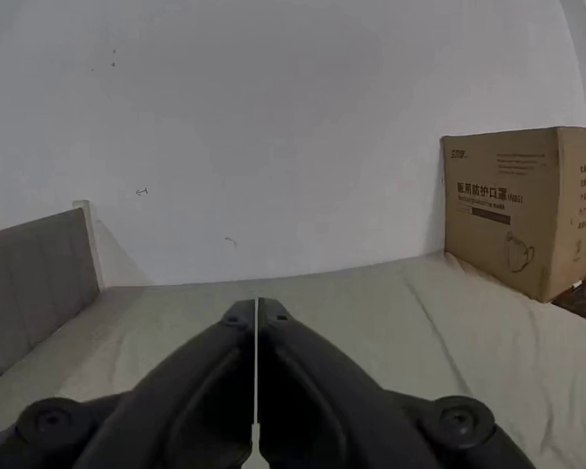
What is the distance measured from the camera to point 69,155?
95.5cm

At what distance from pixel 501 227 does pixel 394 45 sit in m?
0.835

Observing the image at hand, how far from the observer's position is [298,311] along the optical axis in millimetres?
893

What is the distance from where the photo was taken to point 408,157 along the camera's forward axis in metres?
1.142

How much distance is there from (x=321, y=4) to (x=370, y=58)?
0.996 ft

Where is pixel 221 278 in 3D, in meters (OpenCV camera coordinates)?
(-0.284, 0.181, 1.158)

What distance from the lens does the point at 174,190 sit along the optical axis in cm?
105.3

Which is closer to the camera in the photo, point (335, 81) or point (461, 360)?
point (461, 360)

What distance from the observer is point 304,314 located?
874mm

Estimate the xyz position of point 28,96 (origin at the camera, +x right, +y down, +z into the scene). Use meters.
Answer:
(-1.198, -0.577, 0.850)

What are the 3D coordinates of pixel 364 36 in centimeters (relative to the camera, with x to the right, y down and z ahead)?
(32.1, -78.8, 99.8)

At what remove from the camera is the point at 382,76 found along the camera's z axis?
1.048 m

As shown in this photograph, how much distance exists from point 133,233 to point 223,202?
399 millimetres

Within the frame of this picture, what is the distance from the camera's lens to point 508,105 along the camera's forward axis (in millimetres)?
1139

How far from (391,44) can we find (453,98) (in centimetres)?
37.1

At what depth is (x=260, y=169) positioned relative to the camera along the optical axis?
1.077m

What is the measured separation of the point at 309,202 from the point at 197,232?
1.474 ft

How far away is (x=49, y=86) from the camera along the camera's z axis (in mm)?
859

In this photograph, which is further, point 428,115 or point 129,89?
point 428,115

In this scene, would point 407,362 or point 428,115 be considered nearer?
point 407,362

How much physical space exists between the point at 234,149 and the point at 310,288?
58.4 centimetres
